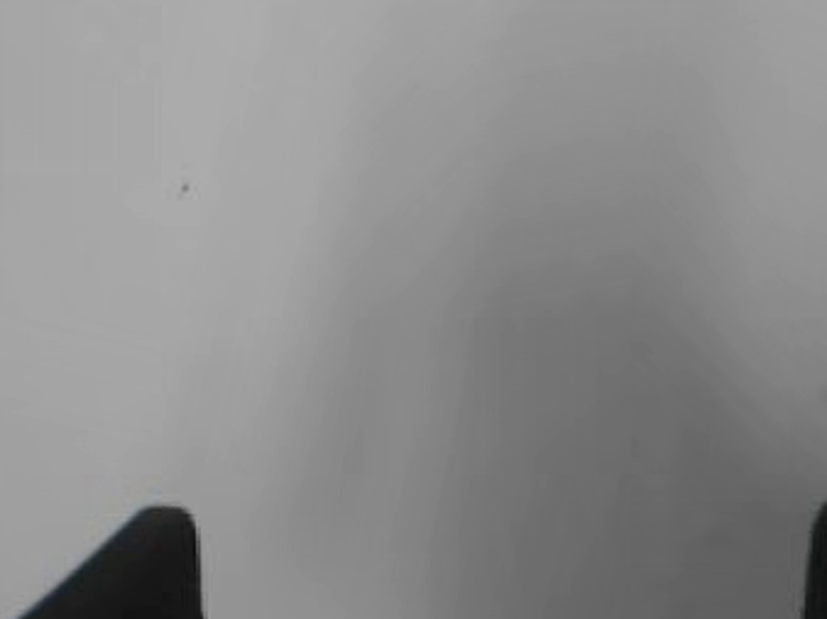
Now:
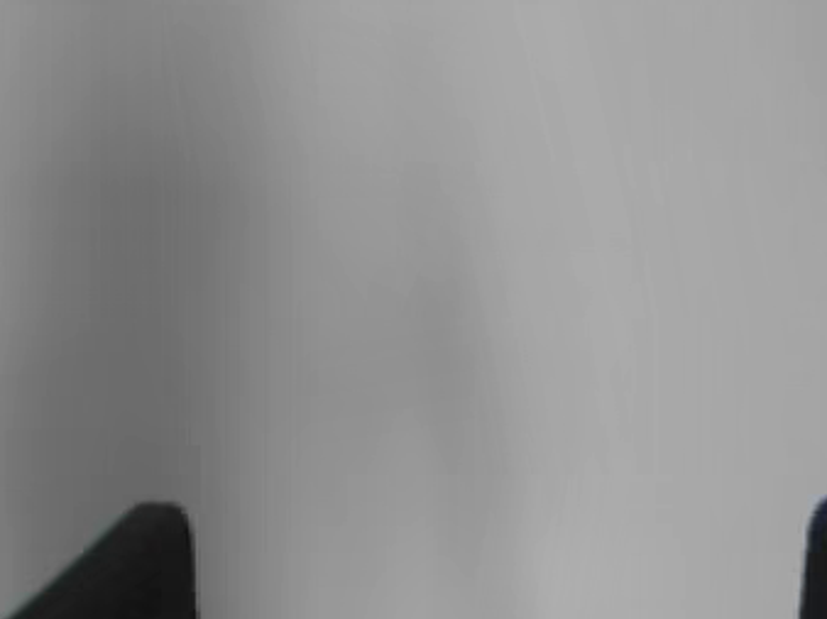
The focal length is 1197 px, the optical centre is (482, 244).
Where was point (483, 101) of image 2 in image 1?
out of view
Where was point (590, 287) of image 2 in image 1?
out of view
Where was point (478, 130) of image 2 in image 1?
out of view
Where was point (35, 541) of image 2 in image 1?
out of view
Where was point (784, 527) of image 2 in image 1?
out of view
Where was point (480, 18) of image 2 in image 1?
out of view
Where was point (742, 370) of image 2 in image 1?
out of view
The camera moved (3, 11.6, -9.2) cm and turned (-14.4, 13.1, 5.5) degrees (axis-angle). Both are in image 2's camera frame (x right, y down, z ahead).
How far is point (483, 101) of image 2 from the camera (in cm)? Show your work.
Match in image 1: out of view, so can't triangulate
Estimated depth ≈ 27.5 cm
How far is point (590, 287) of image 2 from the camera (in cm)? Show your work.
Match in image 1: out of view, so can't triangulate
Estimated depth ≈ 26.7 cm
